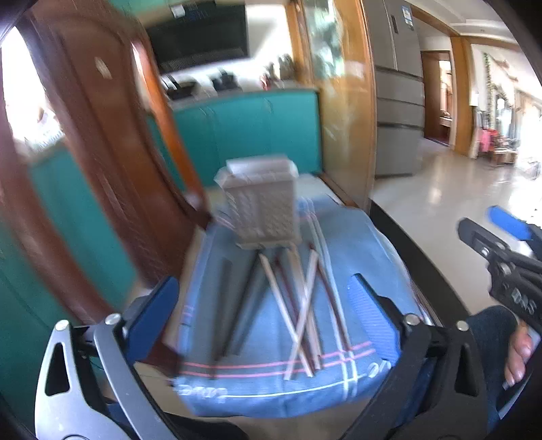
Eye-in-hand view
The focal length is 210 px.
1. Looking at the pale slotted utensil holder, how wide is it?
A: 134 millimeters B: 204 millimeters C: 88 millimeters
A
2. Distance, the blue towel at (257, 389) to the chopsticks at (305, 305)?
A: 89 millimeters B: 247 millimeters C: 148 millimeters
C
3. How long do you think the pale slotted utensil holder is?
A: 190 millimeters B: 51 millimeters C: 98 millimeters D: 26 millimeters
A
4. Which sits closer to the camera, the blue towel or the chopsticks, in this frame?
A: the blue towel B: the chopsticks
A
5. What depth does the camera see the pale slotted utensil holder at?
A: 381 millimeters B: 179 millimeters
A
